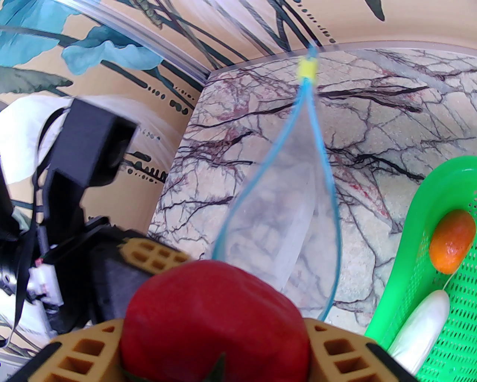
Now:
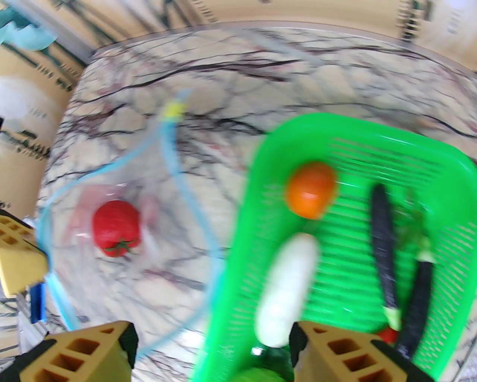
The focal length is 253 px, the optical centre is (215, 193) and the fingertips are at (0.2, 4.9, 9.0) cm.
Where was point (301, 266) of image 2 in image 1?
[433, 327]
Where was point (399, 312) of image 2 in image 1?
out of view
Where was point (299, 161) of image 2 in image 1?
[448, 209]
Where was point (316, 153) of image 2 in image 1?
[463, 201]
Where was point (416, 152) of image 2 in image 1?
out of view
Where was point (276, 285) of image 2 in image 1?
[404, 347]
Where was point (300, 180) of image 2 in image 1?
[447, 232]
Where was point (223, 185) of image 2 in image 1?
[362, 230]
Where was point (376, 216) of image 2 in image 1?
out of view
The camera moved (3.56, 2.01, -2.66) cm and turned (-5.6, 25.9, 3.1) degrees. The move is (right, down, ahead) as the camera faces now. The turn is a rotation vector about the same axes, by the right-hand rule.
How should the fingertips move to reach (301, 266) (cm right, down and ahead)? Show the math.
Match in image 1: (433, 327)
Lens distortion: too large to triangulate
Estimated depth ≈ 22.6 cm
Right of the camera ≈ 8.3 cm
Down from the camera ≈ 7.1 cm
Offset = (right, down, depth) - fingertips = (8.3, 7.1, 22.6) - (0.2, 4.9, 9.0) = (8.1, 2.2, 13.6) cm
Between the fingers? no
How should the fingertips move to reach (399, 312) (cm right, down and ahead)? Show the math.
Match in image 1: out of view, so can't triangulate
Estimated depth ≈ 18.8 cm
Right of the camera ≈ 20.1 cm
Down from the camera ≈ 13.0 cm
Offset = (right, down, depth) - fingertips = (20.1, 13.0, 18.8) - (0.2, 4.9, 9.0) = (19.9, 8.1, 9.8) cm
Between the fingers? no
